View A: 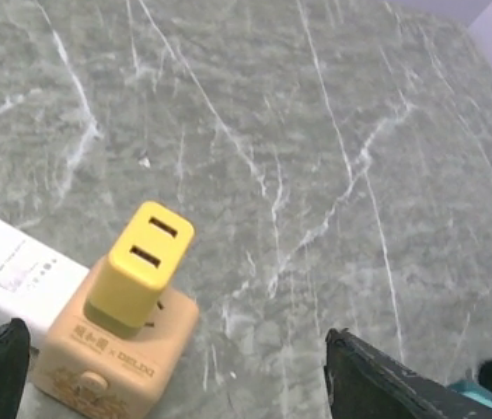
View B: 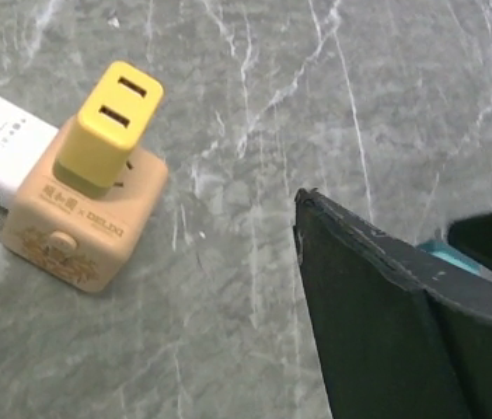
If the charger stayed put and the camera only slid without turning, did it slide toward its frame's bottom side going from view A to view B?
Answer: yes
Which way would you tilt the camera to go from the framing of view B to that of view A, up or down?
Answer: up
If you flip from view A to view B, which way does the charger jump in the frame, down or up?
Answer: up
